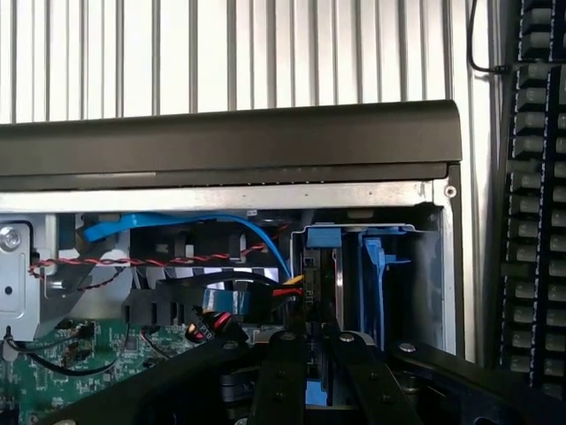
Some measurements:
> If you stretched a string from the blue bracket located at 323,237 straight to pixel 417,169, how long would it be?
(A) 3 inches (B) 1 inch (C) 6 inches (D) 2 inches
(D) 2 inches
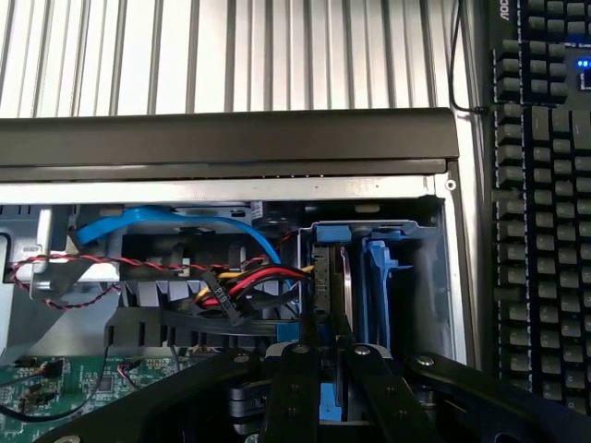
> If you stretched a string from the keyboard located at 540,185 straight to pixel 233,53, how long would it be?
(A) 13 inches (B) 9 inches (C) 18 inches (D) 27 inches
(A) 13 inches
